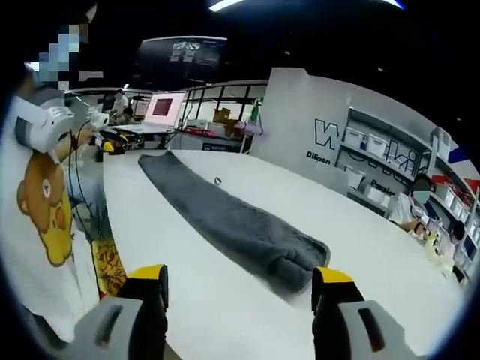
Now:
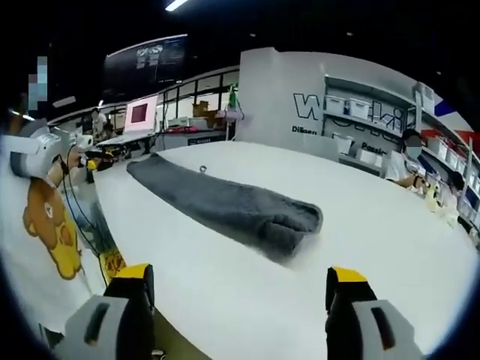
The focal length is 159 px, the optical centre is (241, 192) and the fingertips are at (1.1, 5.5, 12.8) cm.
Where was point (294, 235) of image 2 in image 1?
[304, 275]
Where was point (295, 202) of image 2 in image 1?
[306, 237]
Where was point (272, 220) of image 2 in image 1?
[285, 256]
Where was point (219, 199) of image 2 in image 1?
[231, 220]
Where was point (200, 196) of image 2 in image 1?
[212, 212]
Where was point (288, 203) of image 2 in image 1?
[299, 237]
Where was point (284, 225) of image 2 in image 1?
[296, 262]
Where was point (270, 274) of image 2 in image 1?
[274, 308]
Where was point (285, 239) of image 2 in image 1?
[295, 277]
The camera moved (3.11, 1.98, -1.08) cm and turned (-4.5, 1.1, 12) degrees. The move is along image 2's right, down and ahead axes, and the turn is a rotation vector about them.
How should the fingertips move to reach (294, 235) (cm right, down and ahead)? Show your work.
Match in image 1: (304, 275)
Lens distortion: too large to triangulate
Estimated depth ≈ 20.7 cm
Right of the camera ≈ 7.4 cm
Down from the camera ≈ 6.1 cm
From the fingertips = (right, down, depth) − fingertips = (7.4, 6.1, 20.7) − (1.1, 5.5, 12.8) = (6.3, 0.6, 7.9) cm
Would closing now pinch that exact spot? no
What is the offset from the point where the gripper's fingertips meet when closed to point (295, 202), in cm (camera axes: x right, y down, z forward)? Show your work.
Match in image 1: (306, 237)
Lens distortion: too large to triangulate
Estimated depth ≈ 32.4 cm
Right of the camera ≈ 11.5 cm
Down from the camera ≈ 2.1 cm
From the fingertips = (right, down, depth) − fingertips = (11.5, 2.1, 32.4) − (1.1, 5.5, 12.8) = (10.4, -3.4, 19.6) cm
Would closing now pinch that exact spot? no
